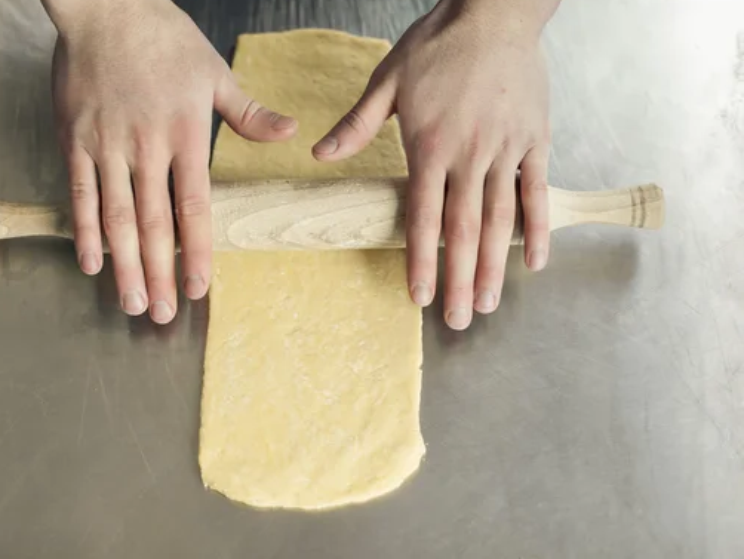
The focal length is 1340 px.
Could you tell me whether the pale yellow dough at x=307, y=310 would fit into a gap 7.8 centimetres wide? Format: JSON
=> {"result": false}
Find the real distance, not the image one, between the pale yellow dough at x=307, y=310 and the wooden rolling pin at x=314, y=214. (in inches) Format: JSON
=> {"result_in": 2.5}
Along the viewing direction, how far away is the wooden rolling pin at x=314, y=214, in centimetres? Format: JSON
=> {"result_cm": 77.6}
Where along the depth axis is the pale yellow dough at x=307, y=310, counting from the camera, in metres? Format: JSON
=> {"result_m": 0.806}
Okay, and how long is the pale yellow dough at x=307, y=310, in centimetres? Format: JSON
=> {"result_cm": 28.3}
